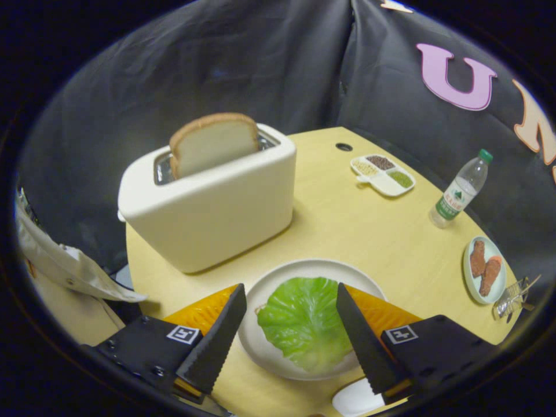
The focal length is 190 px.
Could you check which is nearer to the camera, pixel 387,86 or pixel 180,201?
pixel 180,201
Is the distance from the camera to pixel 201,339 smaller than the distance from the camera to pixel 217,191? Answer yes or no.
yes
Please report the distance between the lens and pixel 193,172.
17.3 cm
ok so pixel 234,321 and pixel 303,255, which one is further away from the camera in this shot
pixel 303,255
